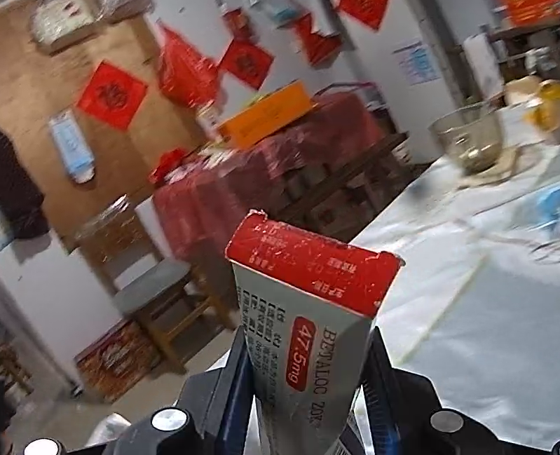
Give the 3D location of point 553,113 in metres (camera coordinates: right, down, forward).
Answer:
(0.373, -0.159, 0.493)

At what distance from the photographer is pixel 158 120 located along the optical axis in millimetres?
2454

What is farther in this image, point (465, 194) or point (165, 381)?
point (165, 381)

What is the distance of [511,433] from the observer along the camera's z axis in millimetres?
202

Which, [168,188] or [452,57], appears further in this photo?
[452,57]

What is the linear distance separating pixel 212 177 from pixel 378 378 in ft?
5.40

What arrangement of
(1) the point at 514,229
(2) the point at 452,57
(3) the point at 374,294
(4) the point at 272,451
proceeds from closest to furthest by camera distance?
1. (3) the point at 374,294
2. (4) the point at 272,451
3. (1) the point at 514,229
4. (2) the point at 452,57

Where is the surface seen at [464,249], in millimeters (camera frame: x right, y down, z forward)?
(185, 22, 406)

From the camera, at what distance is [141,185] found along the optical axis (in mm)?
2388

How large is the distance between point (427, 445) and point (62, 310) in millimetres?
2402

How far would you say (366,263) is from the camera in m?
0.08

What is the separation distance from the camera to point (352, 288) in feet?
0.27

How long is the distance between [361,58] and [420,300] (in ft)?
8.71

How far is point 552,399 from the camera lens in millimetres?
204

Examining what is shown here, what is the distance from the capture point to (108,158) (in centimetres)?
228.2

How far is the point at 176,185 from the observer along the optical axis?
2.03 metres

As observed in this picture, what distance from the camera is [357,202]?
8.111 feet

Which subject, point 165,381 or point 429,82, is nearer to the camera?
point 165,381

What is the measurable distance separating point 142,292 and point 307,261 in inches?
79.63

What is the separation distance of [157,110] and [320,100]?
100.8 centimetres

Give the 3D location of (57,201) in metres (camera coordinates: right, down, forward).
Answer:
(-1.204, -0.141, 2.113)

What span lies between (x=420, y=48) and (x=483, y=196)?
219.5cm

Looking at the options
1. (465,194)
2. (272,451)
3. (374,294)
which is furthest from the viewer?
(465,194)
